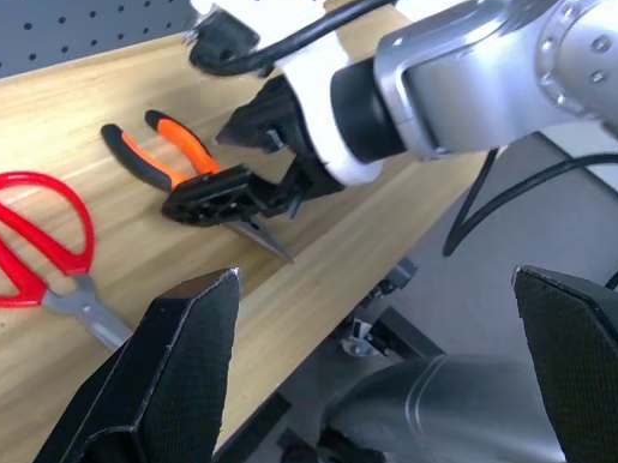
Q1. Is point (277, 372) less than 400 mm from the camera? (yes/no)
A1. Yes

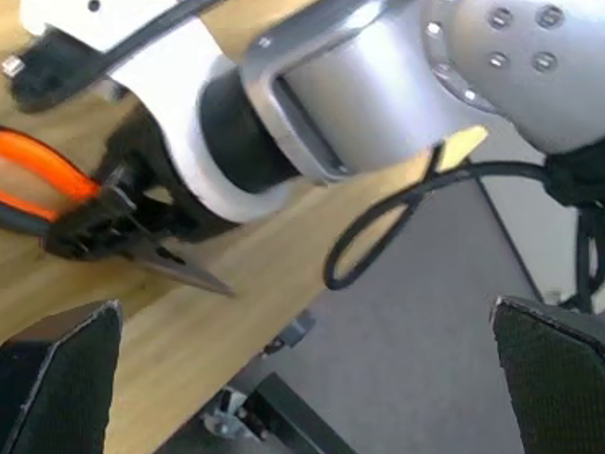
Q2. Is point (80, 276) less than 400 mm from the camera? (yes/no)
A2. Yes

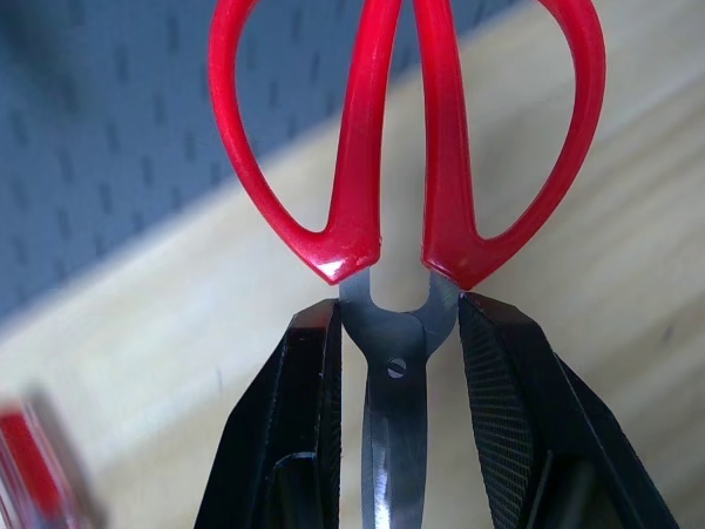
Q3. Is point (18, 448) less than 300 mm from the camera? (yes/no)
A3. Yes

